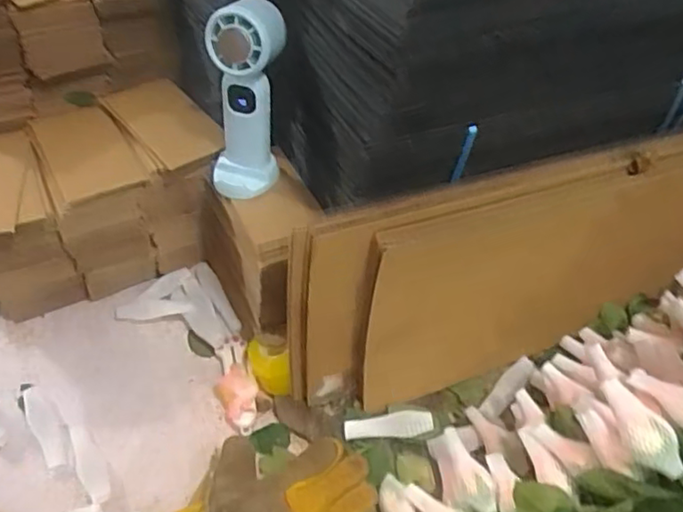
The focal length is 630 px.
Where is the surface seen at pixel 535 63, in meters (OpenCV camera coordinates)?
(0.163, -0.162, 0.535)

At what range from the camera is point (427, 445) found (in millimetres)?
630

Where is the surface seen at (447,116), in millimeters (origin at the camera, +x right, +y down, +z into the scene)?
(89, -117, 531)

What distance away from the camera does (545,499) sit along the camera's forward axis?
519 mm

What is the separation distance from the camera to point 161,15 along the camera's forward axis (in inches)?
27.66

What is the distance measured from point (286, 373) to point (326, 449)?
8.4 centimetres

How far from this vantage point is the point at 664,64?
615 mm

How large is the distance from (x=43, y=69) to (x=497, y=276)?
0.517 metres

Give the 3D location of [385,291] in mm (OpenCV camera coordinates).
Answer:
(40, 33, 586)

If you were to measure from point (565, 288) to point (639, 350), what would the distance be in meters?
0.094

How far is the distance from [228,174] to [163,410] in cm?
25.3

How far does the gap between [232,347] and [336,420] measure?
14.3cm

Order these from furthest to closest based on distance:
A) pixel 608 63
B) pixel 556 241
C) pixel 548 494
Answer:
pixel 556 241 → pixel 608 63 → pixel 548 494

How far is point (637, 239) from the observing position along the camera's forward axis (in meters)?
0.683

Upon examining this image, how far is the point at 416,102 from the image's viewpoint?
48.9cm

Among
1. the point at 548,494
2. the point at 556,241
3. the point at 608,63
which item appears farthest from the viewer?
the point at 556,241

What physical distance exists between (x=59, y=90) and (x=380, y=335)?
0.443 m

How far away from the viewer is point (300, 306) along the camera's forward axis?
0.594 metres

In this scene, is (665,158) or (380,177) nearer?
(380,177)

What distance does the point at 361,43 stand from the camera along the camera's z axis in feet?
1.561

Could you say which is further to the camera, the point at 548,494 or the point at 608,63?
the point at 608,63

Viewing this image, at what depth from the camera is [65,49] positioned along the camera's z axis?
65.5 centimetres
